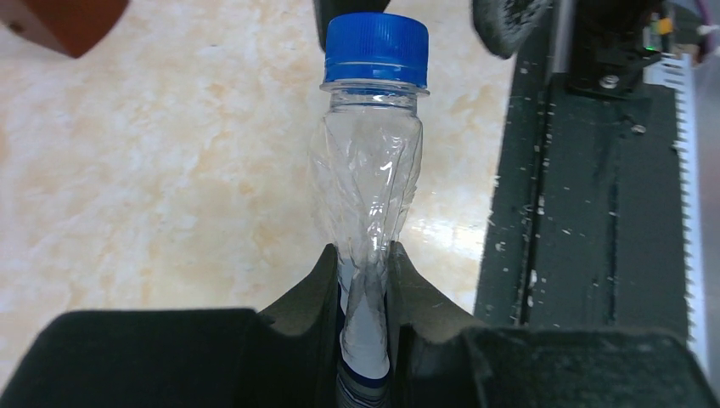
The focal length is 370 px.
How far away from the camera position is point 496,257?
299 millimetres

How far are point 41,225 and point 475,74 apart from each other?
416mm

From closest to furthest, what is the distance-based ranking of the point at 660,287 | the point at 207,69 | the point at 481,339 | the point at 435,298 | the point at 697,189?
the point at 481,339 < the point at 435,298 < the point at 660,287 < the point at 697,189 < the point at 207,69

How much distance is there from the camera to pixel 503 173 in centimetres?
33.0

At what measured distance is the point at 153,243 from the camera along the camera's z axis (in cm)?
30.2

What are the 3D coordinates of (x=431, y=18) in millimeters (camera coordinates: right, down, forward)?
(70, -198, 390)

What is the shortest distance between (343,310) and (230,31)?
37.2 cm

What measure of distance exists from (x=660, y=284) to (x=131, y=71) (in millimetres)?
513

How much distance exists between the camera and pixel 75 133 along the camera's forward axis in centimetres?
34.1

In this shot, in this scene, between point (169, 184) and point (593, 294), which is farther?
point (169, 184)

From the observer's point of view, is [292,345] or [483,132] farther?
[483,132]

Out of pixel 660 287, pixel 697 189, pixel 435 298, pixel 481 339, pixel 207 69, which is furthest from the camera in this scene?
pixel 207 69

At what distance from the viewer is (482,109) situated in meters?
0.348

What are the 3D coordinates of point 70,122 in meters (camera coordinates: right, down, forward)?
(-0.282, -0.077, 0.346)

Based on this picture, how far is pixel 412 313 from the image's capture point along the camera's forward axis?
0.269ft

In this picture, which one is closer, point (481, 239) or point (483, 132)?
point (481, 239)

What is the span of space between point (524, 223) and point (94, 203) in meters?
0.371

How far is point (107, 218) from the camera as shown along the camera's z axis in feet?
1.018

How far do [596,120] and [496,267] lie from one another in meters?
0.174

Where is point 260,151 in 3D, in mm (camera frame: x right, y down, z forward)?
(-96, -47, 333)

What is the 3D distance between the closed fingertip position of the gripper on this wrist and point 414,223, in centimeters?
16.4

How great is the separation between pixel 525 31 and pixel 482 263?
23.8cm

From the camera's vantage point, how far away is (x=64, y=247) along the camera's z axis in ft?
0.989

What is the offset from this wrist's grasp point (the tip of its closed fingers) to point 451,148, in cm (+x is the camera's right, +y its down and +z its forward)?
(7.7, -7.0, 18.4)

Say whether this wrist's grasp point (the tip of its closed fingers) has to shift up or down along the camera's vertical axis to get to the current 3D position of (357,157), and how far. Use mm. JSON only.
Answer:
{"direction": "up", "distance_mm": 33}

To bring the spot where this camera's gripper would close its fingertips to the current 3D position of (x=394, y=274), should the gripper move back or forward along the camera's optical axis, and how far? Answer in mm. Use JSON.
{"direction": "back", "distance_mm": 38}

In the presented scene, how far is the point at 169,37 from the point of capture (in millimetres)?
383
